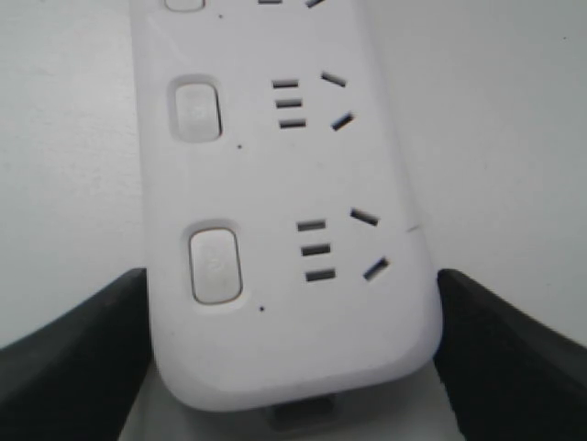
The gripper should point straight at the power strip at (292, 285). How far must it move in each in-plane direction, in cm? left 0.2 cm and up 2.0 cm
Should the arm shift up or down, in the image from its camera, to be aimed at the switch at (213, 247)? up
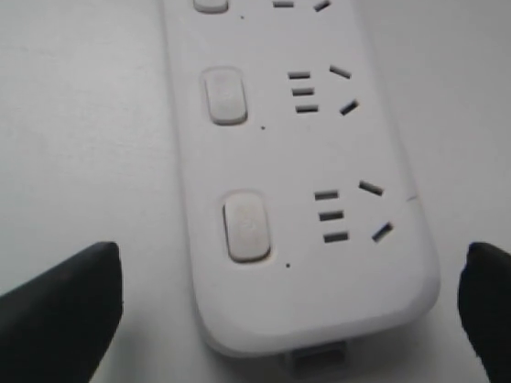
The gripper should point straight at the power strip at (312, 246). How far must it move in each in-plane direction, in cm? right 0.4 cm and up 1.1 cm
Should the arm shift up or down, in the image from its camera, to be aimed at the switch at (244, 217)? up
